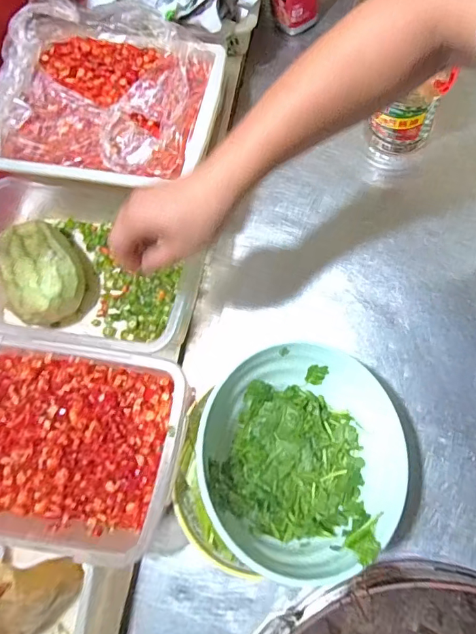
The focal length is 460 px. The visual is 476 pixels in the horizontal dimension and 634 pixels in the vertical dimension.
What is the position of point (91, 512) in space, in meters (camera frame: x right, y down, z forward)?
(-0.162, 0.216, 0.629)

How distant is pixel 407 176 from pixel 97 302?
0.52 meters

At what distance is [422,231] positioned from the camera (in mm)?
669

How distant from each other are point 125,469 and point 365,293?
0.39 m

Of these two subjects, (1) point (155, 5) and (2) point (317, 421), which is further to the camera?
(1) point (155, 5)

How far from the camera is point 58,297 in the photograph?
643 mm

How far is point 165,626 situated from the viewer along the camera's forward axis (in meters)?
0.64

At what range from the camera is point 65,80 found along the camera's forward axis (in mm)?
601

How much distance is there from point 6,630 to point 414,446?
1.634 feet

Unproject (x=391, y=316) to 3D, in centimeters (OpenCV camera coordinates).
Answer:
(23.1, -0.8, 65.3)

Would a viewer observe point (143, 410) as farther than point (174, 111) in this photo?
Yes

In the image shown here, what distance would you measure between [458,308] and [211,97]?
46.0cm

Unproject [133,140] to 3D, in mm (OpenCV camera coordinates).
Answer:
(-132, -238, 592)

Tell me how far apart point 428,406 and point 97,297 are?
0.50 metres

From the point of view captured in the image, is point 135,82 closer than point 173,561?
Yes

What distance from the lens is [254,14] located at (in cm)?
64.9

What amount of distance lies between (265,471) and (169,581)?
0.23 meters

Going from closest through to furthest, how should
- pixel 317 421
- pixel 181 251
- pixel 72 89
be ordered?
pixel 181 251 < pixel 317 421 < pixel 72 89

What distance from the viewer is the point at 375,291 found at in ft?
2.18

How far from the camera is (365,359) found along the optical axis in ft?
2.12

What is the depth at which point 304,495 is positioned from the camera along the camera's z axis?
52.1cm

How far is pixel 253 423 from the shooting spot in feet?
1.73

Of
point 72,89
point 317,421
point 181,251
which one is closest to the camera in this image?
point 181,251
